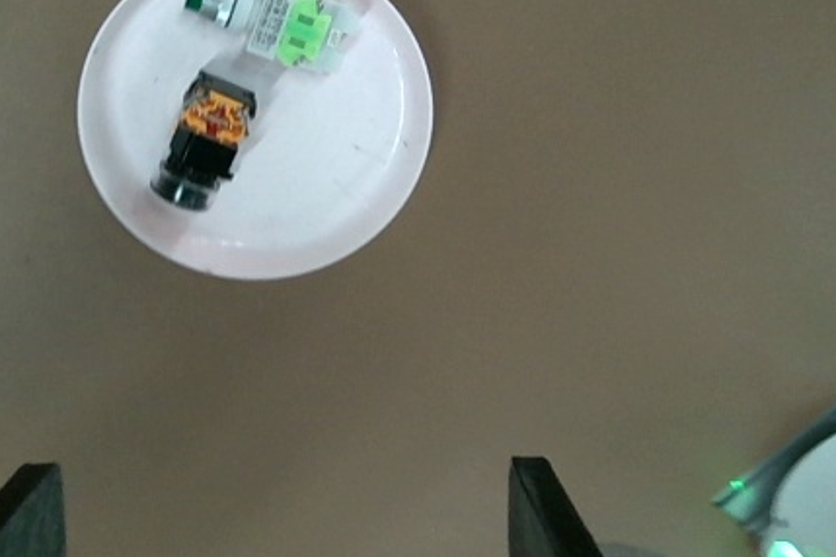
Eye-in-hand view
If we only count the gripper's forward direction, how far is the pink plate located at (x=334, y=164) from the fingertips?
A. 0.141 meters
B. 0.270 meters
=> B
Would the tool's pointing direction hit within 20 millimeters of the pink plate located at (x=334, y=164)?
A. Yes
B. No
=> B
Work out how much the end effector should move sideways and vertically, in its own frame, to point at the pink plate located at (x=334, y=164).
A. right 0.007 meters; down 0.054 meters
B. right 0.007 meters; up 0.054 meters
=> B
